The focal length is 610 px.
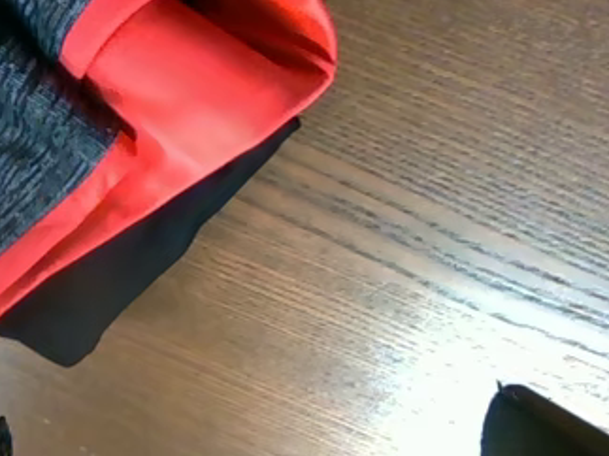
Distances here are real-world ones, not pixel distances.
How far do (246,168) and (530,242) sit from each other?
0.307 ft

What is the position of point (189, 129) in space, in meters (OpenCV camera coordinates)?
(-0.028, -0.024, 0.143)

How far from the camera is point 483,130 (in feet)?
0.622

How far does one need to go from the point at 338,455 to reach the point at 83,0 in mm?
198

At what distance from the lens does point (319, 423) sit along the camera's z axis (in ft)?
0.810

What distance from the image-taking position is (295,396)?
24.3 cm

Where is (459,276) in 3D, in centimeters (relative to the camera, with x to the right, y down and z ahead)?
(5.1, 1.6, 21.1)

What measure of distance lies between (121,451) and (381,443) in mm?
114

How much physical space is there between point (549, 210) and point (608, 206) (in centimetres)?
1.6

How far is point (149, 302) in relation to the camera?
0.232m

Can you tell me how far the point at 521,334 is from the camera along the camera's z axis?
0.715 feet

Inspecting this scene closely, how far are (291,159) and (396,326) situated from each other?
0.235 feet

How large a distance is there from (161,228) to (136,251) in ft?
0.033

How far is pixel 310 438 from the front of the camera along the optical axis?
25.1 cm

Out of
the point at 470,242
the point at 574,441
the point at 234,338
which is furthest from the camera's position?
the point at 234,338

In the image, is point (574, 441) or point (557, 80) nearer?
point (574, 441)

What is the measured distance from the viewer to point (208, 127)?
0.144 metres

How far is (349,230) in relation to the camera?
0.686 ft

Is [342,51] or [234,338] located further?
[234,338]

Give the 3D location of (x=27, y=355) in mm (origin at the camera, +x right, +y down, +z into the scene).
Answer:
(-119, 55, 254)

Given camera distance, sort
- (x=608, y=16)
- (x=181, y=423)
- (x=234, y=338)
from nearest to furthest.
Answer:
(x=608, y=16), (x=234, y=338), (x=181, y=423)

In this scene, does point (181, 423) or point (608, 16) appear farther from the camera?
point (181, 423)

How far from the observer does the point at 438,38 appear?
17.9 centimetres
